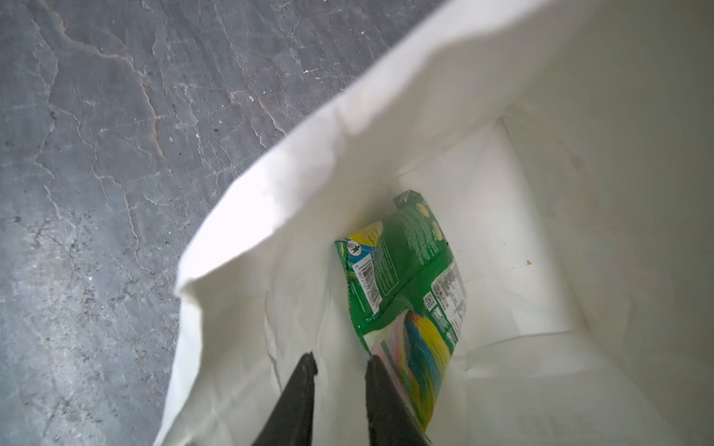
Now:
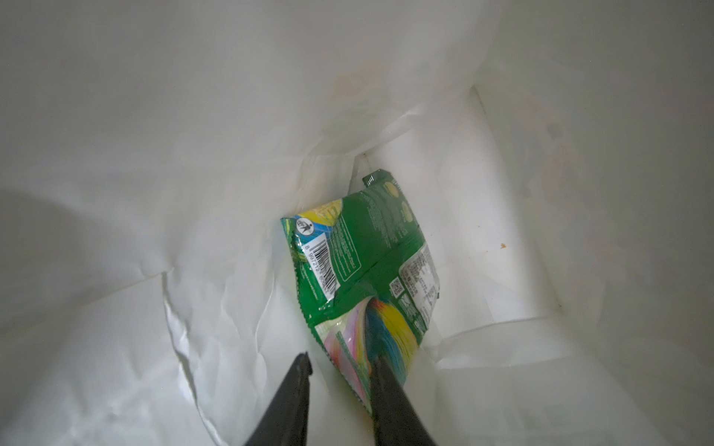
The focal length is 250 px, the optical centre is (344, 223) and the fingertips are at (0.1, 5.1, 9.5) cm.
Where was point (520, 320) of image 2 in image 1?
[546, 334]
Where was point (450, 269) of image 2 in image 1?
[476, 284]
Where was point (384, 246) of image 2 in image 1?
[417, 263]
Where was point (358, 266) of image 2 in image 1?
[396, 282]
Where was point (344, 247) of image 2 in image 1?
[385, 264]
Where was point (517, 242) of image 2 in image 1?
[542, 259]
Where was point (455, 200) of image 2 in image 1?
[480, 221]
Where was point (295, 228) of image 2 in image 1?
[347, 250]
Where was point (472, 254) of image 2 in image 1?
[498, 270]
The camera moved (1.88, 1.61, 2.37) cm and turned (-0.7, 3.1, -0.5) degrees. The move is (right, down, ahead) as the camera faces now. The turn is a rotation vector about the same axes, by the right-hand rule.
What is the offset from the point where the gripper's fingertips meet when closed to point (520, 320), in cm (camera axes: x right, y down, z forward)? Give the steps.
In image 1: (546, 334)
Lens distortion: small
Without the rotation = (546, 334) rotated by (0.7, -3.1, 0.5) degrees = (523, 328)
Shift in y = 328 − 320 = 8 px, too small to triangulate
Depth ≈ 22.5 cm
Right of the camera ≈ 15.9 cm
Down from the camera ≈ 8.2 cm
Offset = (right, down, depth) − fingertips = (15.9, 8.2, 22.5) − (0.1, 5.1, 9.5) = (15.8, 3.1, 13.0) cm
Would closing now pinch that exact spot? no
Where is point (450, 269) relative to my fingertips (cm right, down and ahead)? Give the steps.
In image 1: (476, 284)
Lens distortion: small, but non-square pixels can throw off triangulation
Depth ≈ 24.5 cm
Right of the camera ≈ 10.4 cm
Down from the camera ≈ 4.2 cm
Offset = (right, down, depth) − fingertips = (10.4, 4.2, 24.5) − (0.1, 5.1, 9.5) = (10.3, -0.9, 15.0) cm
Would closing now pinch that exact spot? no
